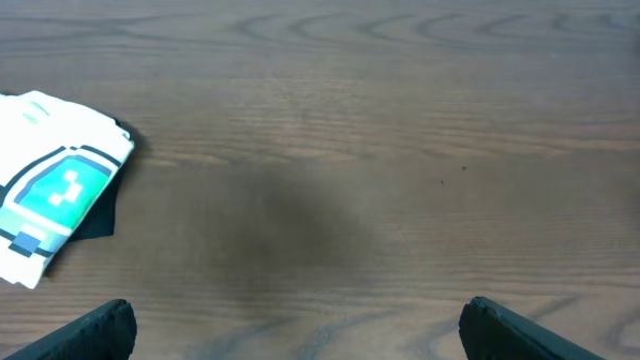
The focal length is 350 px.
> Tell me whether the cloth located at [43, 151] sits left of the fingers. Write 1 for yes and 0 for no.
1
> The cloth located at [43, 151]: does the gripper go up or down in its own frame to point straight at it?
Down.
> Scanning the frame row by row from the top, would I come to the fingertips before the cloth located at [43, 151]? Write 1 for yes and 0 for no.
0.
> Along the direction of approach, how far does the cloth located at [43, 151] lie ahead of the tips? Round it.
0.24 meters.
